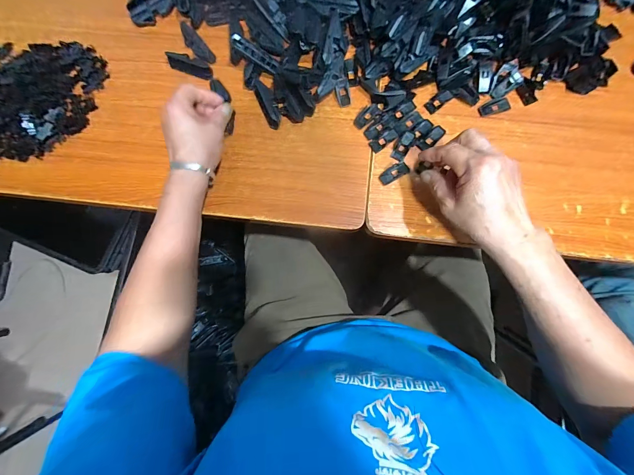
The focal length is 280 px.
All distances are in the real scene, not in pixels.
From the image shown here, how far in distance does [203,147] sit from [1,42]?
1.500 ft

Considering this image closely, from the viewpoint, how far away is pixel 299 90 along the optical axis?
0.386m

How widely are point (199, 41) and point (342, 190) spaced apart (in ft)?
1.034

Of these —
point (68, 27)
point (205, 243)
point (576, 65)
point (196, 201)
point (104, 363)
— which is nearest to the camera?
point (104, 363)

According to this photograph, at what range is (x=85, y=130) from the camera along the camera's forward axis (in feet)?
1.391

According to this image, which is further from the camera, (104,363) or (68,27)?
(68,27)

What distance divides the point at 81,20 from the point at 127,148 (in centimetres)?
25.0

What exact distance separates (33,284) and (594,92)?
1.564m

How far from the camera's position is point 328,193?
1.272 ft

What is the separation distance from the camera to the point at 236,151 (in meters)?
0.400

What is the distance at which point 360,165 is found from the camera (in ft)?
1.276

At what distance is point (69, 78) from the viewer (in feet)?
1.401

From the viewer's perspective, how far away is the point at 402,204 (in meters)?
0.378

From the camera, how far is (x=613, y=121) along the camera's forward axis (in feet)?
1.259

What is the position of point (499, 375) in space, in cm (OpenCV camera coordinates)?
(28.5, 21.6, 43.5)

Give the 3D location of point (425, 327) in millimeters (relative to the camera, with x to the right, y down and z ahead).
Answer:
(182, 151, 468)

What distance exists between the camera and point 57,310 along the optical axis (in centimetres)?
101.5

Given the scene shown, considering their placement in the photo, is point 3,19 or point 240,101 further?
point 3,19

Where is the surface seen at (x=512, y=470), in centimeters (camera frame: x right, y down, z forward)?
(11.9, 14.3, 17.1)

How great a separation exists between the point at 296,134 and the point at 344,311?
327 mm

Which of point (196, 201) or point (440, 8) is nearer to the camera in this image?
point (196, 201)

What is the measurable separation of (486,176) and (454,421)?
0.210m

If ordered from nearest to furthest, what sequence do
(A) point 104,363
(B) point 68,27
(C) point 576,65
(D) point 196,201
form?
(A) point 104,363 → (D) point 196,201 → (C) point 576,65 → (B) point 68,27
